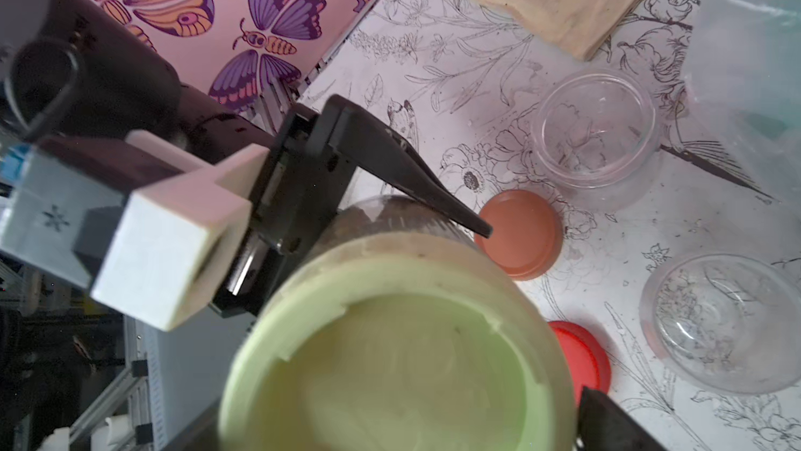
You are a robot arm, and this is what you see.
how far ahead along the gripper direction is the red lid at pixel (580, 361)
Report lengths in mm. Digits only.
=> 146
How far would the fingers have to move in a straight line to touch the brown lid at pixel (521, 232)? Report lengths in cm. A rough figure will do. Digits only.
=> 28
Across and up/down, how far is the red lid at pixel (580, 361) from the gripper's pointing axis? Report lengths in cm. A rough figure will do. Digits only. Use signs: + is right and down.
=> [+14, +14]
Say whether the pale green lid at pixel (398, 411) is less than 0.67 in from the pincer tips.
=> yes
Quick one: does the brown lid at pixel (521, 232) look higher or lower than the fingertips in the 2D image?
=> higher
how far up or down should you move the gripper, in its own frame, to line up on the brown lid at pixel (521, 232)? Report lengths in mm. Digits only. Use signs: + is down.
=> +86
